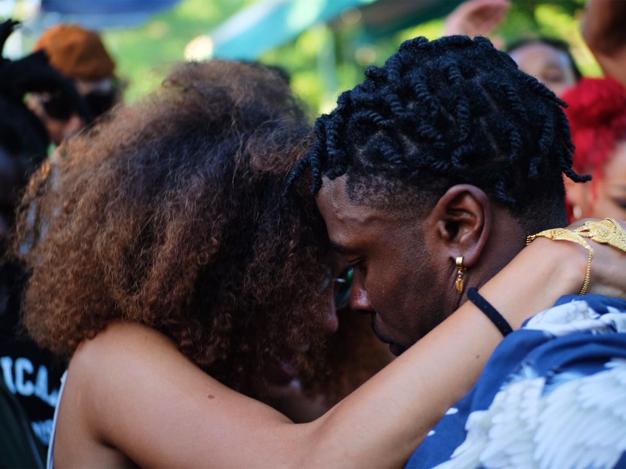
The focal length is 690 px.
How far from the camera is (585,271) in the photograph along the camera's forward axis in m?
1.50

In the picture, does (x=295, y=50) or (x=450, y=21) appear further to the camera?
(x=295, y=50)

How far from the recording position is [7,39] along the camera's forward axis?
126 inches

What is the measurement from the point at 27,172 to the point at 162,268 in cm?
107

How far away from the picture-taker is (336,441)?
58.4 inches

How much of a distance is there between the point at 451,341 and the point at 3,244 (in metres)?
2.10

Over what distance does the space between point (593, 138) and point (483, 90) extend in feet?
6.39

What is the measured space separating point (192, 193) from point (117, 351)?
0.48 metres

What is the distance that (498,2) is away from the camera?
3.61 m

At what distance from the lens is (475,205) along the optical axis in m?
1.60

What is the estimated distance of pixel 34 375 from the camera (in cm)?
274

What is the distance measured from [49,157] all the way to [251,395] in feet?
3.82

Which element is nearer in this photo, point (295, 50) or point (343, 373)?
point (343, 373)

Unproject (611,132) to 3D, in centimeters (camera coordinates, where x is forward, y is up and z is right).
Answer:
(328, 48, 141)

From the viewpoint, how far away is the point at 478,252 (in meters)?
1.62

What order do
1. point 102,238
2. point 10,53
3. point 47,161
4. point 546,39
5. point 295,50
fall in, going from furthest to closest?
point 295,50 > point 10,53 > point 546,39 > point 47,161 > point 102,238

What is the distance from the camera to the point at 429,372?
145cm

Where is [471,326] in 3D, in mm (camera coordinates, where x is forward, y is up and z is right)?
(1471, -195, 337)

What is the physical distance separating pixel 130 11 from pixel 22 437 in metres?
5.17

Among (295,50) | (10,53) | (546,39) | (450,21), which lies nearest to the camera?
(450,21)

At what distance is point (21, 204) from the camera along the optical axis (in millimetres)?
2427

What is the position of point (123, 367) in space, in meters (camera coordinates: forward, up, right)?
(1.79, -0.34, -0.49)

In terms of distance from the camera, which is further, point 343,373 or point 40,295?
point 343,373
